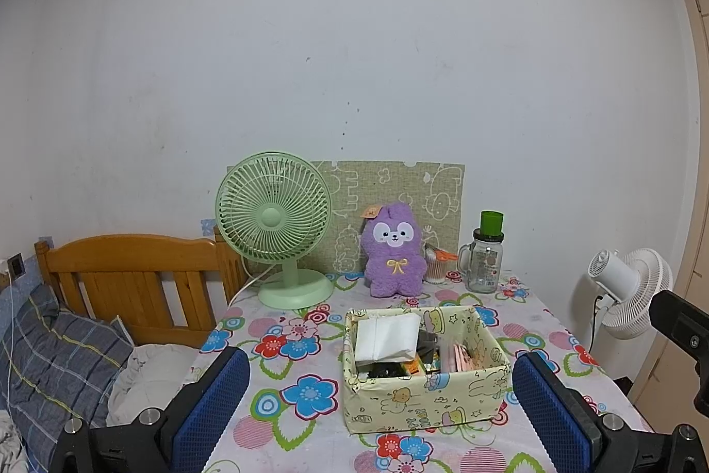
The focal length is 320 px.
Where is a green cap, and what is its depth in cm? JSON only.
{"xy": [492, 221], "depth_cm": 66.5}
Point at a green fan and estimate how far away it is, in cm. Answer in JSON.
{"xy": [274, 197], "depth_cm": 52.2}
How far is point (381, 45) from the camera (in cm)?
63.0
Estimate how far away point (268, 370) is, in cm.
46.5
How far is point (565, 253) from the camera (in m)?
0.861
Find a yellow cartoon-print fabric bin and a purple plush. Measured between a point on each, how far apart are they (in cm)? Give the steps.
Yellow cartoon-print fabric bin: at (408, 402), depth ≈ 33.4 cm
Purple plush: at (391, 239), depth ≈ 70.5 cm
Difference across the image ≈ 20.5 cm
Depth difference = 70.5 - 33.4 = 37.1 cm
Straight-line distance = √(difference across the image² + depth difference²) = √(20.5² + 37.1²) = 42.4 cm
